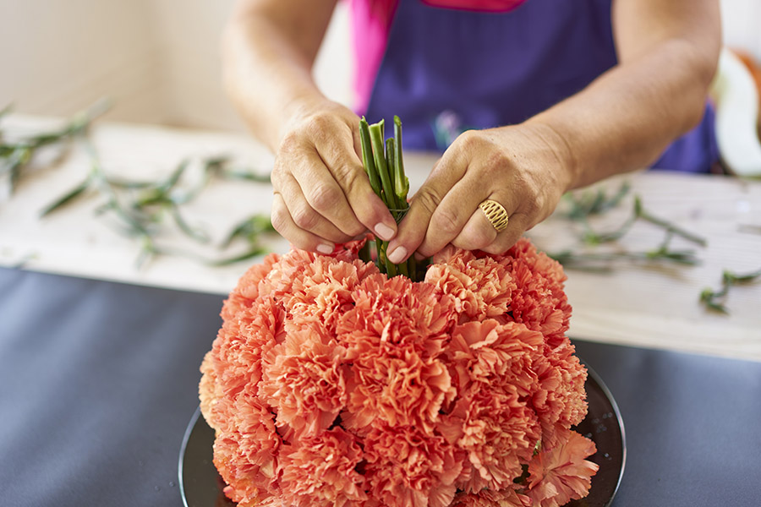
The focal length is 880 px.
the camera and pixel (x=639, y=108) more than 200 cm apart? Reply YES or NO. NO
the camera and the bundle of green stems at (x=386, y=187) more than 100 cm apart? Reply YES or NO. NO
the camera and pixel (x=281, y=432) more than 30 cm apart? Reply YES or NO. YES
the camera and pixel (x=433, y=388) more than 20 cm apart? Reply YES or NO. YES
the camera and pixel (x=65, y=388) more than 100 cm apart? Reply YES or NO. NO
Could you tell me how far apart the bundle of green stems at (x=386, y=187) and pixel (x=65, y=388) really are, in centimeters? roughly 38.0 cm
